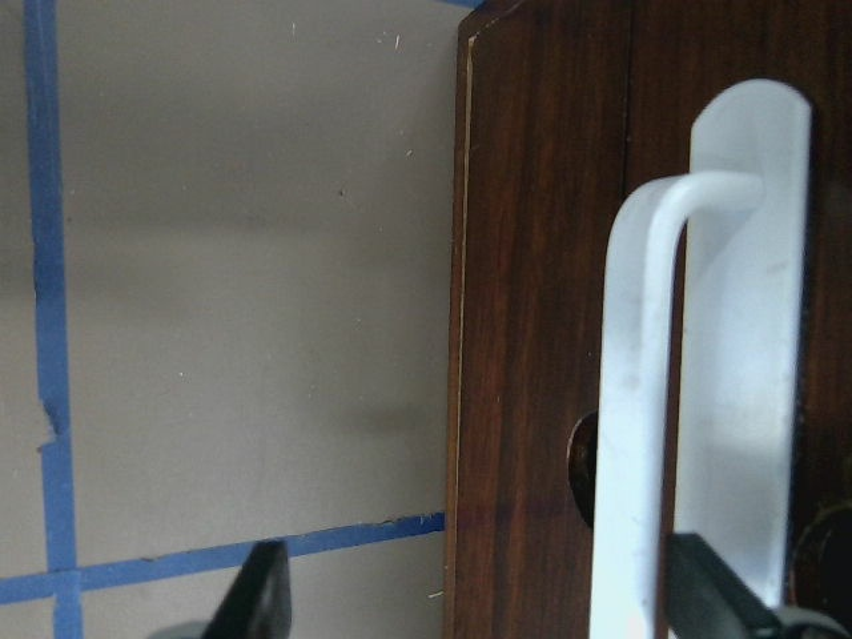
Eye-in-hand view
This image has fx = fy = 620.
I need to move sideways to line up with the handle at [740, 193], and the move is 2.1in to the right.
